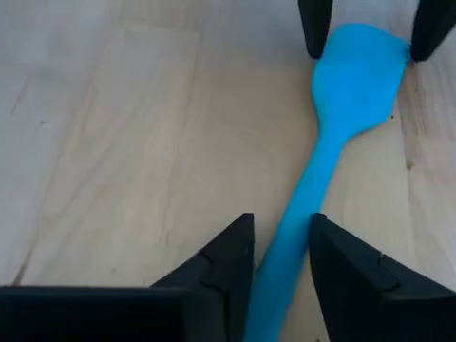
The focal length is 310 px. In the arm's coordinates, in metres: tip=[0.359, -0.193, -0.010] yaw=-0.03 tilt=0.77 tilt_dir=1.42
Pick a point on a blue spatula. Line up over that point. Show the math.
Blue spatula: pixel (373, 50)
Going straight down, the gripper lands at: (279, 227)
Gap right in the picture ≈ 0.045 m
Gap up in the picture ≈ 0.079 m
Picture right, in the arm's axes = (cos(yaw), sin(yaw)) = (cos(-0.03), sin(-0.03)) = (1.000, -0.030)
Picture up, in the arm's axes = (-sin(yaw), cos(yaw)) = (0.030, 1.000)
Move = gap right · picture right + gap up · picture up = 0.045 · (1.000, -0.030) + 0.079 · (0.030, 1.000) = (0.047, 0.078) m
New position = tip + move = (0.359, -0.193) + (0.047, 0.078) = (0.406, -0.115) m
Distance to move = √(0.047² + 0.078²) = 0.091 m
Lined up already (within 0.02 m)? 0.091 ≥ 0.02, so no
